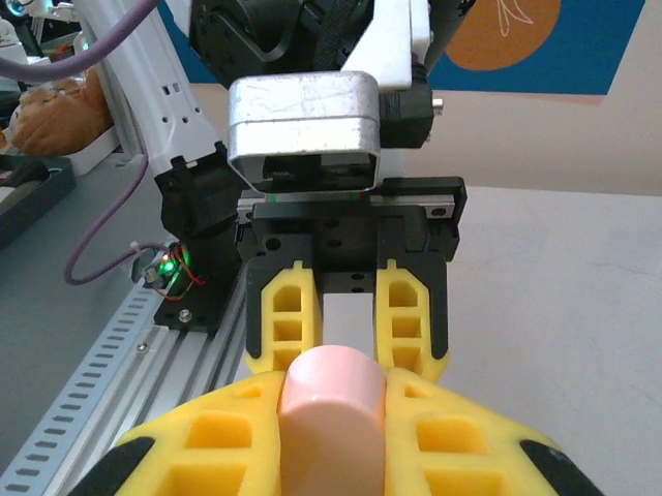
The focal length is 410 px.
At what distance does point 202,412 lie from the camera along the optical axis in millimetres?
69

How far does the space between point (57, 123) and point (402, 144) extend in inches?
27.10

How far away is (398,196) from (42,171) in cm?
62.5

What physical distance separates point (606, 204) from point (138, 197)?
0.726 metres

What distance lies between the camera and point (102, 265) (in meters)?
0.500

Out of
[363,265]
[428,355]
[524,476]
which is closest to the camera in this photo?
[524,476]

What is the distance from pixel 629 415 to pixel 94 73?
2.811 ft

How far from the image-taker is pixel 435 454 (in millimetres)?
58

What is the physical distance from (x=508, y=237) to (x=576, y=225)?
11.1 cm

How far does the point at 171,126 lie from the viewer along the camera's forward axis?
1.220 feet

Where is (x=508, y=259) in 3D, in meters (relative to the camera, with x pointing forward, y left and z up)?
(0.512, -0.227, -0.015)

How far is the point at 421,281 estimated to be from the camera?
151 mm

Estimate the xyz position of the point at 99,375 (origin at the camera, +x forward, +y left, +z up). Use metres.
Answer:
(0.376, 0.214, -0.119)

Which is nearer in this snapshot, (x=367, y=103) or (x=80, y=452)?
(x=367, y=103)

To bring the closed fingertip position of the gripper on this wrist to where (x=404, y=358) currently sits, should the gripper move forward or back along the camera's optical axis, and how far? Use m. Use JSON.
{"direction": "forward", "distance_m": 0.054}

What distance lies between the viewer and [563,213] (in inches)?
23.60

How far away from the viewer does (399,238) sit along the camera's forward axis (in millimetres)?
157

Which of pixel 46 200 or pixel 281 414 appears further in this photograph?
pixel 46 200

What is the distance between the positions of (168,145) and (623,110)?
69.4 cm

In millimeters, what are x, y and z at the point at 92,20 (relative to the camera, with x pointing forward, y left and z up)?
(345, 203, 196)

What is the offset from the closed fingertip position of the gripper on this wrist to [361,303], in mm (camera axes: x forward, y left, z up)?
(359, -35, -28)

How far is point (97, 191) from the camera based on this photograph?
0.637 m

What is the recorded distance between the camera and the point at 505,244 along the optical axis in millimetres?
538

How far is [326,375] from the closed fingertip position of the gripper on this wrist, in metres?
0.022

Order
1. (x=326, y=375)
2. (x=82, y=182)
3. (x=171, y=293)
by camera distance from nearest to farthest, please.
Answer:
(x=326, y=375), (x=171, y=293), (x=82, y=182)

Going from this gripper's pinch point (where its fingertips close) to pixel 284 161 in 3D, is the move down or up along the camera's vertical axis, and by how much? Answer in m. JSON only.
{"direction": "up", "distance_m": 0.057}
